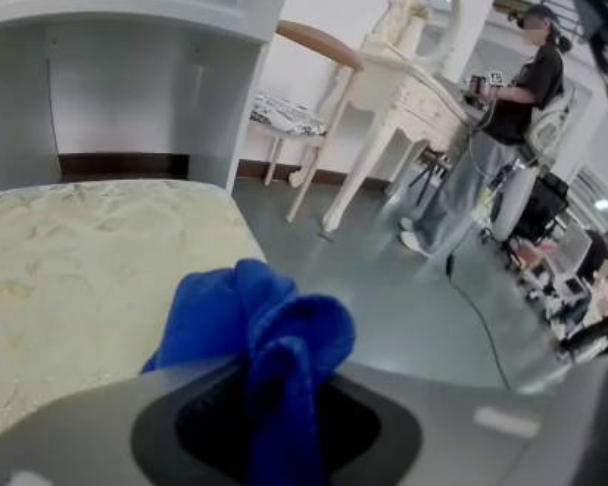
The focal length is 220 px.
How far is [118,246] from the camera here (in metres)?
0.120

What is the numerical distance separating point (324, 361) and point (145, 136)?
1052mm

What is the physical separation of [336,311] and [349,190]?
0.936 metres

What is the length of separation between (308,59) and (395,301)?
44.15 inches

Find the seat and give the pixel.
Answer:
(27, 293)

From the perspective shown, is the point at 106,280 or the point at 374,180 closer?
the point at 106,280

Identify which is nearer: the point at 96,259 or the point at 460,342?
the point at 96,259

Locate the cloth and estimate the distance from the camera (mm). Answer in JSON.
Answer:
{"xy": [258, 321], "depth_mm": 92}

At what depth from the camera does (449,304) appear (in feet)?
3.548

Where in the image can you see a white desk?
(83, 25)

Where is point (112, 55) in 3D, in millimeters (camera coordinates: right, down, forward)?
(-633, -668, 448)

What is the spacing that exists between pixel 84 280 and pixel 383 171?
5.956 ft

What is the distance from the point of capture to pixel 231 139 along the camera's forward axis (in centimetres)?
41.9

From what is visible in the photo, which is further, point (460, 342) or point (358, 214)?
point (358, 214)

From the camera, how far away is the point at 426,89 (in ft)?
2.354

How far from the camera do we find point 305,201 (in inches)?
46.49

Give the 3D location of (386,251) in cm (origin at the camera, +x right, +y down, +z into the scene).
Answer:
(43.6, 4.3, 116.3)

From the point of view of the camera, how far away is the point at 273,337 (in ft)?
0.288

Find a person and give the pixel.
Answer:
[518,102]

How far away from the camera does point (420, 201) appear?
1989 mm

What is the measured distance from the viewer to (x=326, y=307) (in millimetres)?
87
